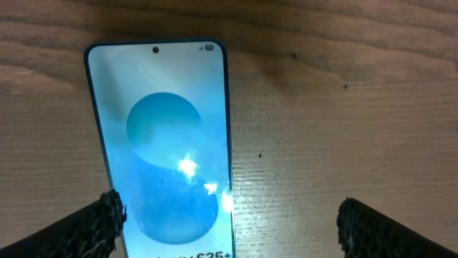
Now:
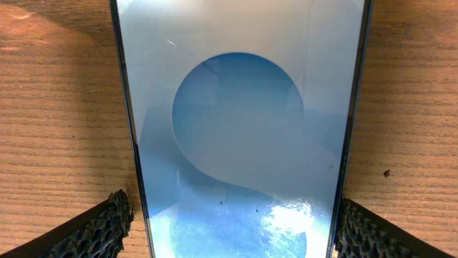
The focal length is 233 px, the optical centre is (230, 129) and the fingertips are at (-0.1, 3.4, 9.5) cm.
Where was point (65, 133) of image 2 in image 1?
[52, 145]
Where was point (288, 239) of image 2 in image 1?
[206, 201]
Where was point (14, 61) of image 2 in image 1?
[18, 100]
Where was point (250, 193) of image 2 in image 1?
[178, 173]
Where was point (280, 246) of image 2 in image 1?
[202, 206]
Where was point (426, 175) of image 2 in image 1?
[281, 155]
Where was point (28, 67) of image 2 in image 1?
[27, 103]
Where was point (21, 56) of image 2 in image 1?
[23, 97]
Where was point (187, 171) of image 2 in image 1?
[140, 162]
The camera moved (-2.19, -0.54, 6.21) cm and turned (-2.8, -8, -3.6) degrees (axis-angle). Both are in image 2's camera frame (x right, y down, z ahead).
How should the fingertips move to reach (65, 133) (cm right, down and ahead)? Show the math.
Same point in image 1: (52, 145)
Lens distortion: small, but the point shifts too little to triangulate reliably
Depth by eye ≈ 9.3 cm
Right of the camera = (x - centre x) * depth / focal length = (65 - 230) * 9.3 / 233 = -6.6 cm
Down from the camera = (y - centre y) * depth / focal length = (133 - 129) * 9.3 / 233 = 0.2 cm
From the fingertips = (right, down, depth) - fingertips = (-6.6, 0.2, 9.3) - (-0.1, 3.4, 9.5) = (-6.5, -3.2, -0.2) cm
Between the fingers? no
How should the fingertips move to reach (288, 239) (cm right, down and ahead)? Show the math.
Same point in image 1: (206, 201)
Lens distortion: small
Without the rotation = (206, 201) rotated by (2.8, 8, 3.6) degrees = (235, 188)
Disparity in x = 235 - 288 = -53 px
Pixels from centre = 235 - 230 = 5 px
Depth = (focal length * move right - pixels from centre * move ahead) / disparity = (233 * (-2.19) - 5 * 6.21) / (-53) = (-510.27 - 31.05) / (-53) = -541.32 / (-53) = 10.2 cm
Right of the camera = (x - centre x) * depth / focal length = (288 - 230) * 10.2 / 233 = 2.5 cm
Down from the camera = (y - centre y) * depth / focal length = (239 - 129) * 10.2 / 233 = 4.8 cm
From the fingertips = (right, down, depth) - fingertips = (2.5, 4.8, 10.2) - (-0.1, 3.4, 9.5) = (2.6, 1.4, 0.7) cm
Between the fingers? maybe
